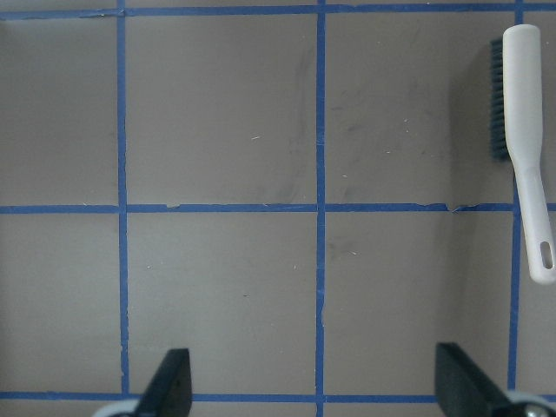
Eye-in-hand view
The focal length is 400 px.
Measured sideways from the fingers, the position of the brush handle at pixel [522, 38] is ten inches right.
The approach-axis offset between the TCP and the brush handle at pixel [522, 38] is twelve inches.
